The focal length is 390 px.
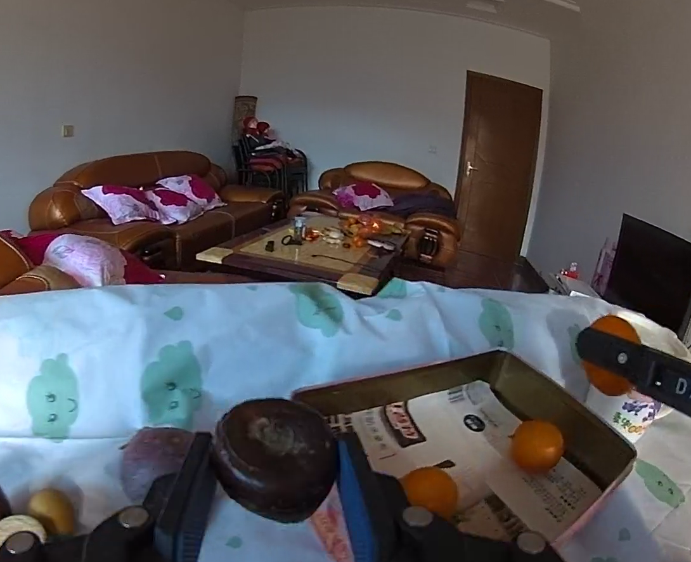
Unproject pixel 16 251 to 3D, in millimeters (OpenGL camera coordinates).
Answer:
(-922, 131, -816)

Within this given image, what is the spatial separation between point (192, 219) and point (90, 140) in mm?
1055

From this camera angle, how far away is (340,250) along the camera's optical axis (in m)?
1.883

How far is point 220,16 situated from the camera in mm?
3514

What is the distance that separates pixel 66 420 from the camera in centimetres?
19.6

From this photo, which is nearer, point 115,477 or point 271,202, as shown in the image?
point 115,477

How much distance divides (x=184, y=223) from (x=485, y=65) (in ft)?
11.975

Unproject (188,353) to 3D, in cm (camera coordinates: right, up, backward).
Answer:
(-10.5, -4.8, -24.3)

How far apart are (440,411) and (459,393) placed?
2.9cm

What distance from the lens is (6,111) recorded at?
1.533 metres

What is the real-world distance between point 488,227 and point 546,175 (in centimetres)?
95.0

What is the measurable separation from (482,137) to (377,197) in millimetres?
1599

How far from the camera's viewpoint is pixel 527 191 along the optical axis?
4.047m

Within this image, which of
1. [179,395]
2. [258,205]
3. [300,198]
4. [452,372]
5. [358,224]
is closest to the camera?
[179,395]

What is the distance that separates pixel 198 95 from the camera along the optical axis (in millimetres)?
3468

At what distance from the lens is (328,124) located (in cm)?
420.0

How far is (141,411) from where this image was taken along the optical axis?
8.44 inches

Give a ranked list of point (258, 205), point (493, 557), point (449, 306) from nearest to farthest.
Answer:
point (493, 557), point (449, 306), point (258, 205)

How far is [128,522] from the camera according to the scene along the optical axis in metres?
0.060

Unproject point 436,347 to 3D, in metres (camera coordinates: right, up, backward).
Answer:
(0.075, -0.052, -0.309)

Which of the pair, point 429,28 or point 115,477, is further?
point 429,28

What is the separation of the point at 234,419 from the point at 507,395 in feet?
0.895

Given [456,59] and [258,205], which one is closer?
[258,205]
